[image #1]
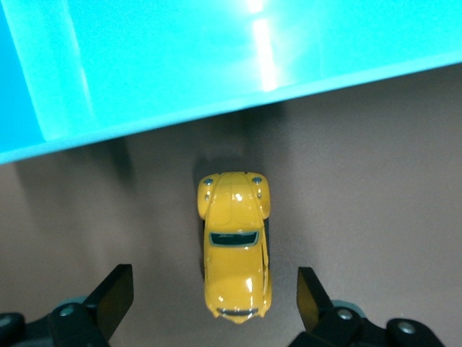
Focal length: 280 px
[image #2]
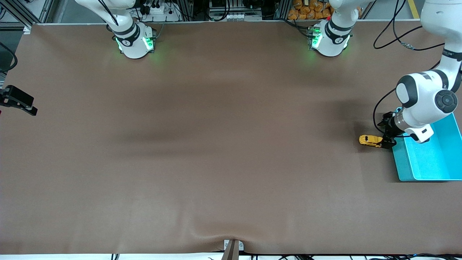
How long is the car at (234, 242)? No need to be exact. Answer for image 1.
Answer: About 4 inches
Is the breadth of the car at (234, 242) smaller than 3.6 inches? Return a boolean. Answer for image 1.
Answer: True
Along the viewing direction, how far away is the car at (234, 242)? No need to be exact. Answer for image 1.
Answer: About 7 inches
